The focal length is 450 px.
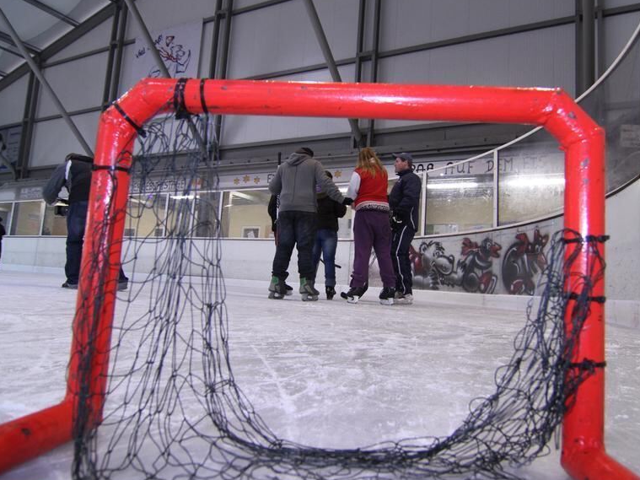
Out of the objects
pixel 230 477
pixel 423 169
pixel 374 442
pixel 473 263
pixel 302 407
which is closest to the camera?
pixel 230 477

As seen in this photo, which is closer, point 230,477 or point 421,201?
point 230,477

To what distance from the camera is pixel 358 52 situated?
9733 millimetres

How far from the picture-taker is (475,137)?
26.9 feet

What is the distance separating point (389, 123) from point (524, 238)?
5111 mm

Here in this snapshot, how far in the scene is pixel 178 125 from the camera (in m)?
1.06

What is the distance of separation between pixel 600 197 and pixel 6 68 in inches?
773

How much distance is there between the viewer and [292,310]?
10.6 ft

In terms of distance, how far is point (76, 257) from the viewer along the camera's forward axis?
4.67 m

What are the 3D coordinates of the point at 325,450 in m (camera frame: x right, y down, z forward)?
(0.01, 0.37, 0.80)

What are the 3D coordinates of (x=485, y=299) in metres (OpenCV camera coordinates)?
(2.04, 0.73, 5.39)

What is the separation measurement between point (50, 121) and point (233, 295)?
527 inches

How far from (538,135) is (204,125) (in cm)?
440

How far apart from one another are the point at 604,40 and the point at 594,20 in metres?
0.83

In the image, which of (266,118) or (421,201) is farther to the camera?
(266,118)

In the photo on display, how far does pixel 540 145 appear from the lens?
4515mm

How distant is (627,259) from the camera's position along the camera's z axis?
317cm

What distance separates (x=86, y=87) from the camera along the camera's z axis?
14.0 meters

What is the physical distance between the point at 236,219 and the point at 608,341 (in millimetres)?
8086

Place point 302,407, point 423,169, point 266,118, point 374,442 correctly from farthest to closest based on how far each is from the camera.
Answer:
1. point 266,118
2. point 423,169
3. point 302,407
4. point 374,442

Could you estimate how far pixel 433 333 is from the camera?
2339 millimetres

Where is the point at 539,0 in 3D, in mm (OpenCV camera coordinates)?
(4161, -4542, 8097)

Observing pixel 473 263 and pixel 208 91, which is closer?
pixel 208 91
